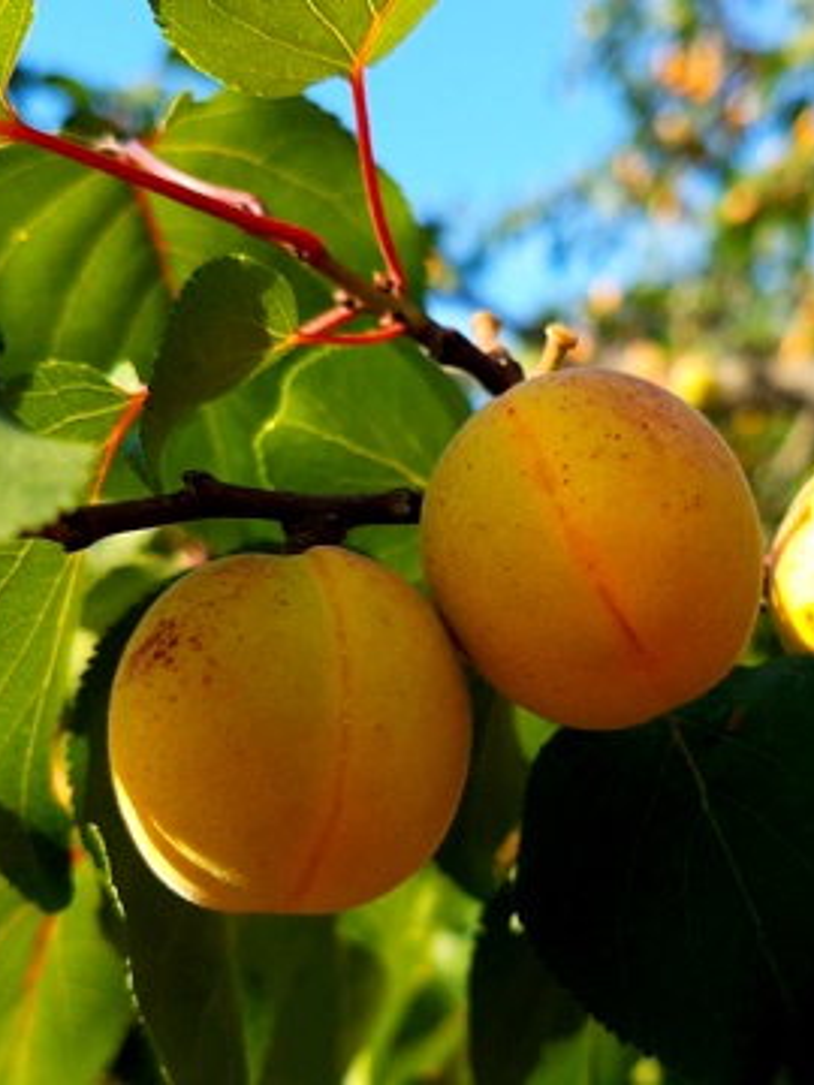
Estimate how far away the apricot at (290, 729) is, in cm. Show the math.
Edge pixels: (105, 725), (473, 725)
True span ≈ 4.1 cm
Apparent span = 473 − 105 = 368 px
Focal length ≈ 1330 px
Depth = focal length × true span / apparent span = 1330 × 4.1 / 368 = 14.8 cm
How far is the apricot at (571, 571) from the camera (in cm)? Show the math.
Edge pixels: (591, 369), (591, 731)
True span ≈ 4.2 cm
Apparent span = 731 − 369 = 362 px
Depth = focal length × true span / apparent span = 1330 × 4.2 / 362 = 15.4 cm
